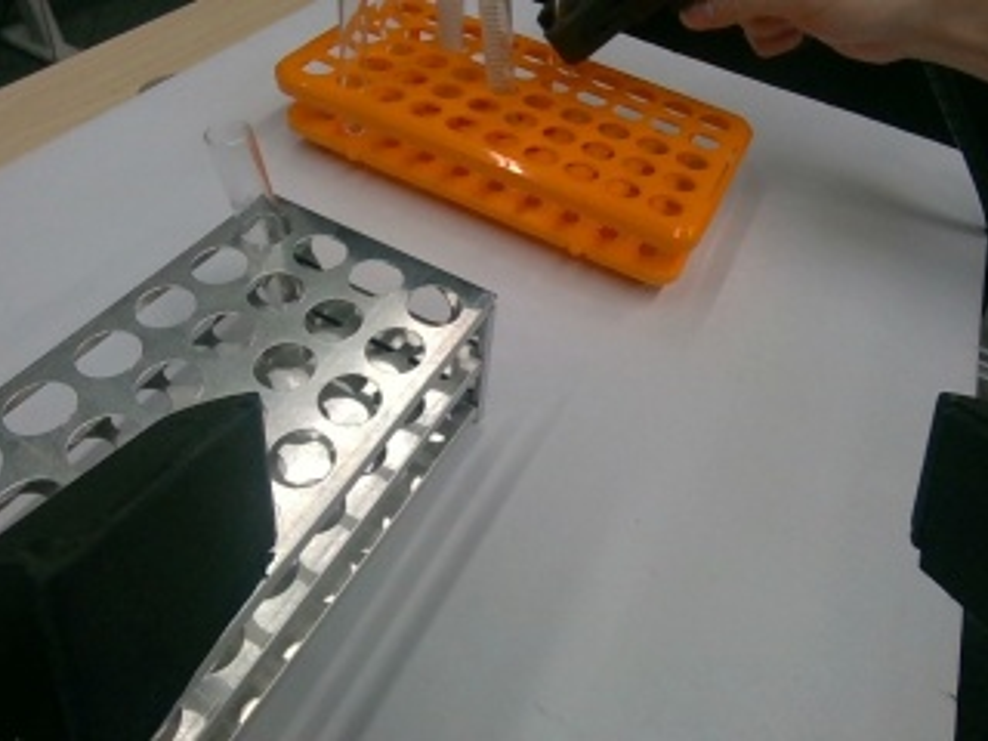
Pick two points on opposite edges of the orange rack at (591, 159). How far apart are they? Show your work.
Real size ≈ 24.1 cm
Opposite edges: (302, 47), (713, 207)
Size in pixels = √((713 − 302)² + (207 − 47)²) = 441 px
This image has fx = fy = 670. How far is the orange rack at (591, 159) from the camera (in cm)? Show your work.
Depth = focal length × real size ÷ size in pixels = 670 × 24.1 ÷ 441 = 36.6 cm
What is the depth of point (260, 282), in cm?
22.7
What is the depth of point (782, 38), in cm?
36.6
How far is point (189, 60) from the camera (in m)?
0.471
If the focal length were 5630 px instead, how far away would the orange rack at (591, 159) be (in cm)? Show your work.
Depth = focal length × real size ÷ size in pixels = 5630 × 24.1 ÷ 441 = 307.7 cm
